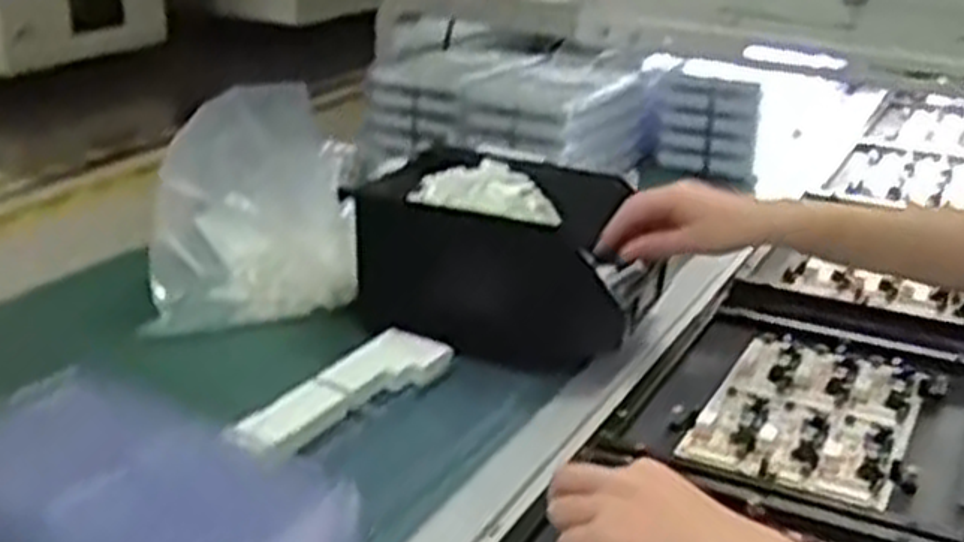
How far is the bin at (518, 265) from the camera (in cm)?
89.4
